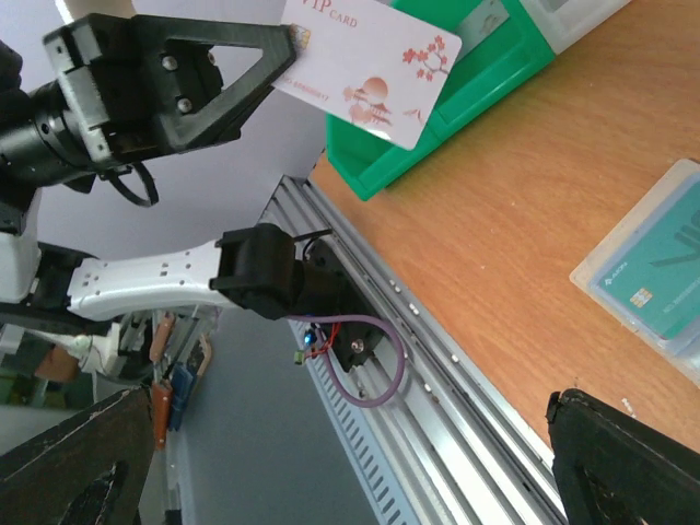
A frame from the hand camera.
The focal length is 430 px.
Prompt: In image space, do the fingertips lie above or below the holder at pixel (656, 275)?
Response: below

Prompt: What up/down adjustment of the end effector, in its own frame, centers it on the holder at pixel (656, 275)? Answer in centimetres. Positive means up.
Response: -5.0

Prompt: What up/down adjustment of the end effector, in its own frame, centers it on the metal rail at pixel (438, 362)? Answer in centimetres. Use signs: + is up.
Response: -18.4

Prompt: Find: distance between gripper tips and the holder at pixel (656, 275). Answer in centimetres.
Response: 25.2

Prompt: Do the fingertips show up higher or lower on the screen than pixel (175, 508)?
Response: higher

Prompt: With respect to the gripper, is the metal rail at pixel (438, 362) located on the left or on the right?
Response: right

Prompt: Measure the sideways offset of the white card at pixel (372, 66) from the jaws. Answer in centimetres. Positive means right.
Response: +1.0

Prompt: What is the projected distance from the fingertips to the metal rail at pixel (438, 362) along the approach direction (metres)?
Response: 0.242

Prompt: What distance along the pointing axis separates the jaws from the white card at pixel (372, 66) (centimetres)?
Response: 15.1

